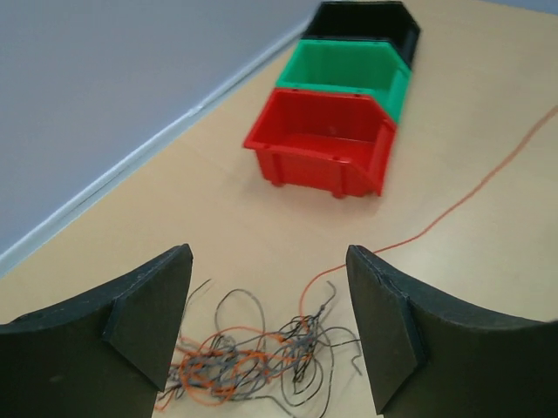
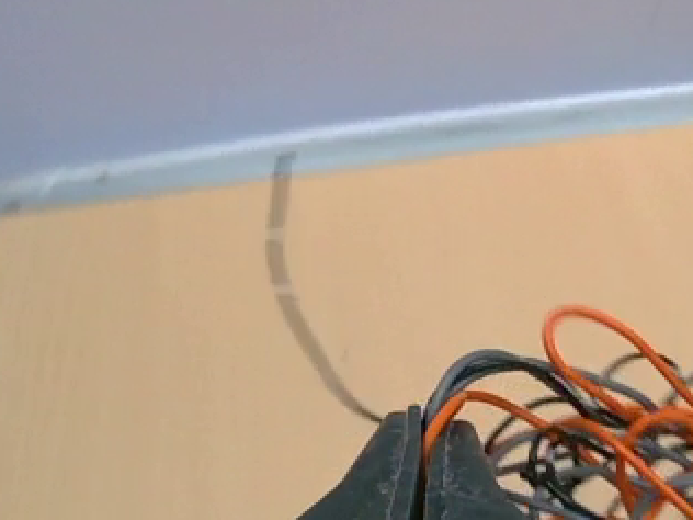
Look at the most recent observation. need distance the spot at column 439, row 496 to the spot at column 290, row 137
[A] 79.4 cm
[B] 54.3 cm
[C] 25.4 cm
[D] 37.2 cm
B
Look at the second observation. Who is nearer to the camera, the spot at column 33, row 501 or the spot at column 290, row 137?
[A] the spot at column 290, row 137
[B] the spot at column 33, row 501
B
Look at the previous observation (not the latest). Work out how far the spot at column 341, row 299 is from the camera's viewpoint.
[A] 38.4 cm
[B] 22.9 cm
A
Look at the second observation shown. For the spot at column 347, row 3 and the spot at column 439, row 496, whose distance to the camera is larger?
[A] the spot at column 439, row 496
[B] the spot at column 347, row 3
B
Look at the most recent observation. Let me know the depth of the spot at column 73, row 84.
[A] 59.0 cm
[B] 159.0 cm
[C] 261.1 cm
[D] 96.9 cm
A
